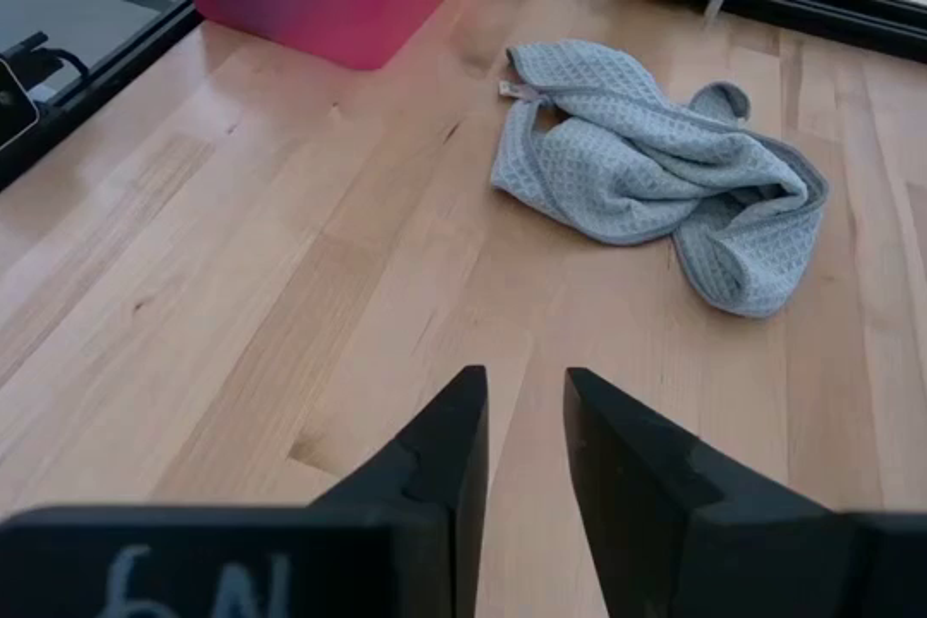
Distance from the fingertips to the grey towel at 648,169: 28.7 cm.
